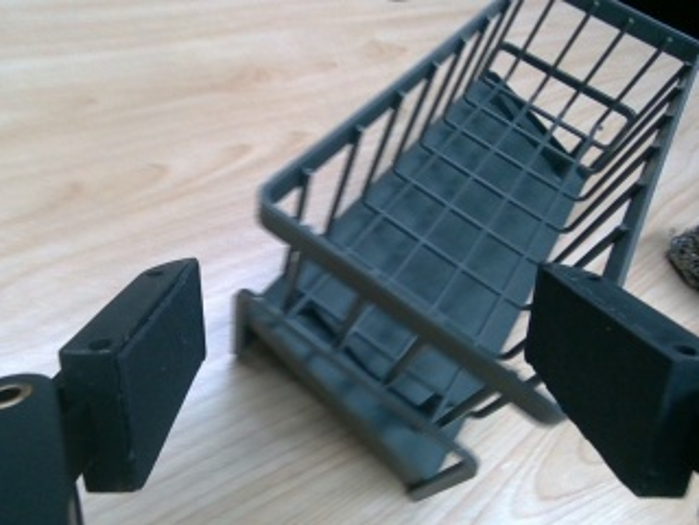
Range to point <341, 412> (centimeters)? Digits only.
18.4
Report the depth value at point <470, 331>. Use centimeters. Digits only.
21.8
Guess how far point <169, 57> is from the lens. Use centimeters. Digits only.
30.2
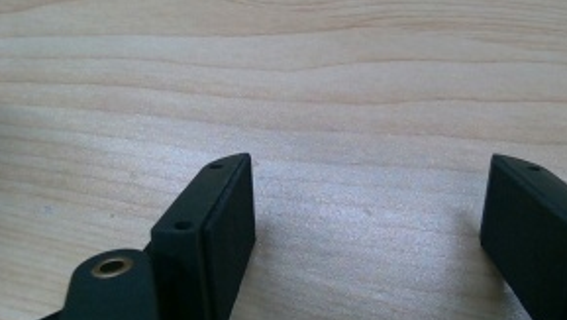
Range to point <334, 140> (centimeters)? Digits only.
12.0
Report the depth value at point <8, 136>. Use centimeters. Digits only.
13.2
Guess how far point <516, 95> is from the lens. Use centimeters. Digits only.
12.2
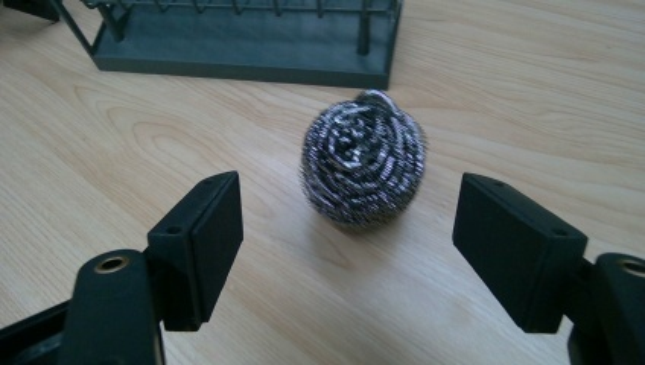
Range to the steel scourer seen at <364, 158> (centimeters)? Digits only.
13.0
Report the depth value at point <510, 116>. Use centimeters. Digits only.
20.9
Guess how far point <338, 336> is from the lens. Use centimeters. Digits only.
14.0
